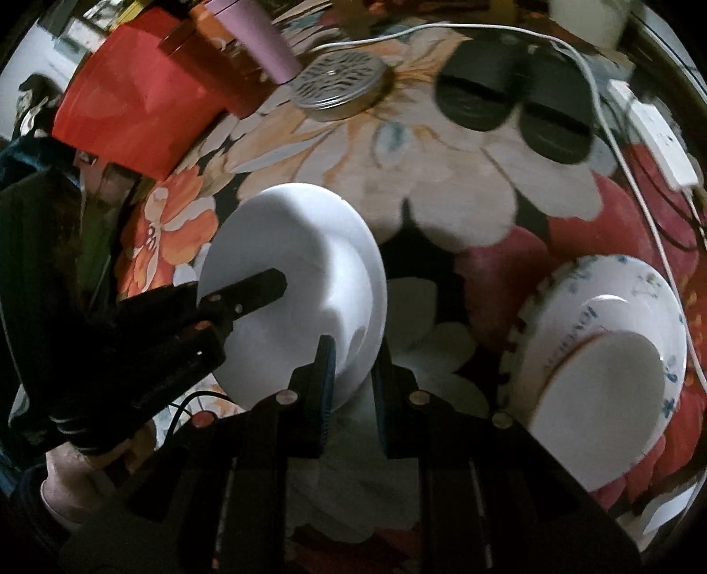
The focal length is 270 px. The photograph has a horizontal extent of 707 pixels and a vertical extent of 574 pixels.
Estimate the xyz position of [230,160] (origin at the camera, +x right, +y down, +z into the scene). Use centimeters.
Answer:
(-19.3, -19.7, 38.3)

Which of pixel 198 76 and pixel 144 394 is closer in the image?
pixel 144 394

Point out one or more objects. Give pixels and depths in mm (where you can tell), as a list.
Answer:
- blue-patterned bowl (619,292)
- white plate (301,247): 154 mm
- red box (128,111)

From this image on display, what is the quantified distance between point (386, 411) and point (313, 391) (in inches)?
1.00

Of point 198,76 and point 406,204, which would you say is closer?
point 406,204

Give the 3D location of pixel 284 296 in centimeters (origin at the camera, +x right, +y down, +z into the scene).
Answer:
(-3.9, 1.0, 16.3)

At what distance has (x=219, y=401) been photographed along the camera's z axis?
0.297m

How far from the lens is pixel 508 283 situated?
214 millimetres

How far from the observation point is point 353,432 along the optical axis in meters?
0.235

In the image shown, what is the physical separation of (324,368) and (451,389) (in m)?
0.165

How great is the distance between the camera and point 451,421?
67mm

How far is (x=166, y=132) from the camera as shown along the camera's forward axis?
0.367m

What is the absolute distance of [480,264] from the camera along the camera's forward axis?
226 mm

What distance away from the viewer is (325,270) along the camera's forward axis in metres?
0.155

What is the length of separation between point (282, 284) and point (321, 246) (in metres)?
0.034

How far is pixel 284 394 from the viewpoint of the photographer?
0.267ft

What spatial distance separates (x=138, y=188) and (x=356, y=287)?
715 mm

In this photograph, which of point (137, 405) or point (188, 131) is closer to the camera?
point (137, 405)
